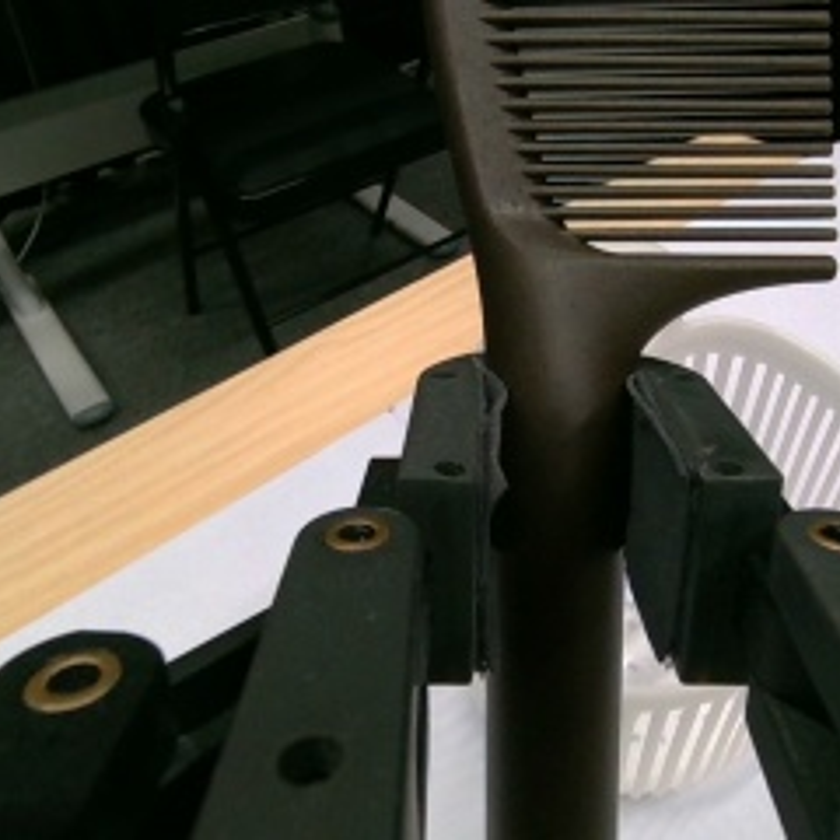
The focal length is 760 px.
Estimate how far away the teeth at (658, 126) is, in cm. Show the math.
Real size ≈ 4.4 cm
Edges: (509, 126), (831, 126)
Size in pixels = 831 − 509 = 322 px
Distance from the camera = focal length × real size / size in pixels = 760 × 4.4 / 322 = 10.4 cm
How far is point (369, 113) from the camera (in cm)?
112.0
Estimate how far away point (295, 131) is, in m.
1.078
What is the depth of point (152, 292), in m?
1.559
